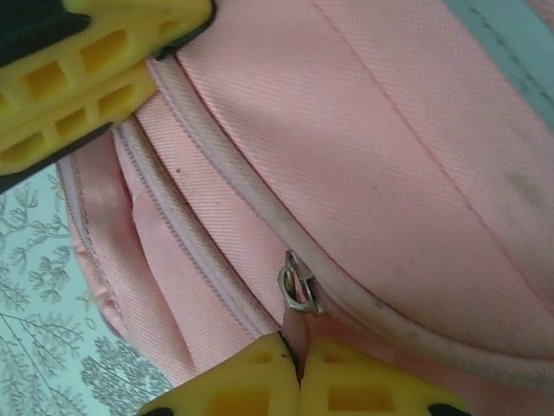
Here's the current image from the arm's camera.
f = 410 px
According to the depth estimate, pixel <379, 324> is 3 in from the camera.
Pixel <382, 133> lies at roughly 3 in from the camera.
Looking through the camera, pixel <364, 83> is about 3 in away.
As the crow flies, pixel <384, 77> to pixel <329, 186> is 1 in.
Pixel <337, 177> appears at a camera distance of 3 in.
